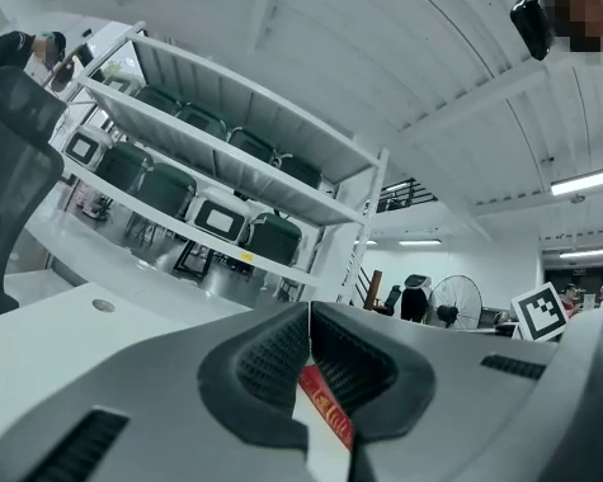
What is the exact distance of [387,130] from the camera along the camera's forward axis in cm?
193.2

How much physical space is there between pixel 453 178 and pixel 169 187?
335.6 cm

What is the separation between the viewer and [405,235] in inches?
198.75

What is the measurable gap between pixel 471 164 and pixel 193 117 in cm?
308.2

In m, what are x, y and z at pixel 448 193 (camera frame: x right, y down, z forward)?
(2.242, -0.650, 2.409)

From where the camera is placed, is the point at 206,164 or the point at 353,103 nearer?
the point at 206,164

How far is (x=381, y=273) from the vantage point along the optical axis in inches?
165.62

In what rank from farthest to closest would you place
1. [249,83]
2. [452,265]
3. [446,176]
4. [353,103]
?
1. [452,265]
2. [446,176]
3. [353,103]
4. [249,83]

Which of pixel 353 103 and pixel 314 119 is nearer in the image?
pixel 314 119

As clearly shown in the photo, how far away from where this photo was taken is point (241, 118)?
1200 millimetres

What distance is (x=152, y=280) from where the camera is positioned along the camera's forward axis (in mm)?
1022

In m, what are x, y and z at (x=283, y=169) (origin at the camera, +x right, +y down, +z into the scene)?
(-0.105, -0.412, 1.051)

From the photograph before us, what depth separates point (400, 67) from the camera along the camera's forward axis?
119.0 centimetres

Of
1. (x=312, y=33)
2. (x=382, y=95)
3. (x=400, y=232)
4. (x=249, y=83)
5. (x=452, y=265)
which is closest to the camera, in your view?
(x=249, y=83)

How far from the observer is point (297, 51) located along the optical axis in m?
1.352

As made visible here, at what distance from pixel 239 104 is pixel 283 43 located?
3.581ft

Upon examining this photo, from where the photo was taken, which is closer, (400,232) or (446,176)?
(446,176)

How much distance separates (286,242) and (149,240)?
12.541 ft

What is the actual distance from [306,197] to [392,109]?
1707 mm

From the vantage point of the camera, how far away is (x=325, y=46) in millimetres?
1228

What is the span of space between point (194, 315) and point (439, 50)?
2563 millimetres

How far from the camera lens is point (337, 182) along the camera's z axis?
1648mm

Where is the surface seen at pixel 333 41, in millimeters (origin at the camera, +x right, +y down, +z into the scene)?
(279, -1789, 1155)
